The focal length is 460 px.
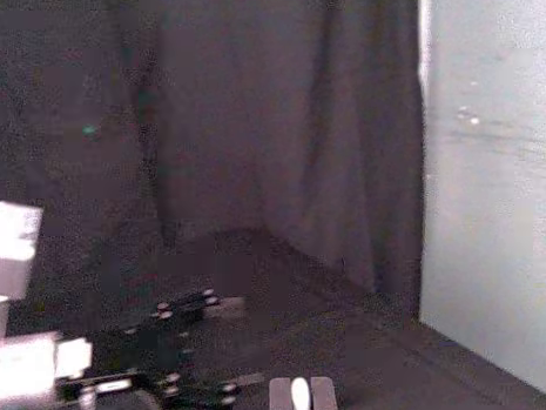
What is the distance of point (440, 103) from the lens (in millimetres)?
817

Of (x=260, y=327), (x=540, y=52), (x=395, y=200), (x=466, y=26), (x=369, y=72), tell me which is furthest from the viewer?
(x=395, y=200)

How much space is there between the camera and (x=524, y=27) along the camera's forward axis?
664mm

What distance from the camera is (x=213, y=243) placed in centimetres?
83.6

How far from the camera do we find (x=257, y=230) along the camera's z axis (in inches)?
34.73

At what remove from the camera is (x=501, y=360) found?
83.9 cm

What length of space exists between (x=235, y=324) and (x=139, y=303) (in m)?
0.165

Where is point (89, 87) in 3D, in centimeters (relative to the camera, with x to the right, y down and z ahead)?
(-27.3, -17.5, 69.0)

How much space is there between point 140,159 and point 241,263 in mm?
241

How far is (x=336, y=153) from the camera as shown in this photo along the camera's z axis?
86.9 cm

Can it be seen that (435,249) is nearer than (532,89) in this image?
No

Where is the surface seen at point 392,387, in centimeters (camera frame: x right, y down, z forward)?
(12.1, 18.5, 46.3)

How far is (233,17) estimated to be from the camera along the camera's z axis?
748 mm

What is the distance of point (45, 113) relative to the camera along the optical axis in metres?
0.677

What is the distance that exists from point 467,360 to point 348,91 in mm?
505

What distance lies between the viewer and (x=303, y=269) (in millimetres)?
716

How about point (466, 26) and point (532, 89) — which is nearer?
point (532, 89)

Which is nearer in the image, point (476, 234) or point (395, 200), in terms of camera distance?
point (476, 234)

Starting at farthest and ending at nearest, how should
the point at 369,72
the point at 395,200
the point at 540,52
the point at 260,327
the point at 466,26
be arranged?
the point at 395,200, the point at 369,72, the point at 466,26, the point at 540,52, the point at 260,327

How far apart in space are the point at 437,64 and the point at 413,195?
0.234 m

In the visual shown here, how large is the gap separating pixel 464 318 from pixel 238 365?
1.826 feet

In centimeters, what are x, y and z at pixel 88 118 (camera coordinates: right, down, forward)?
(-28.1, -13.2, 70.4)

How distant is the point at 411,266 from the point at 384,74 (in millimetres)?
373
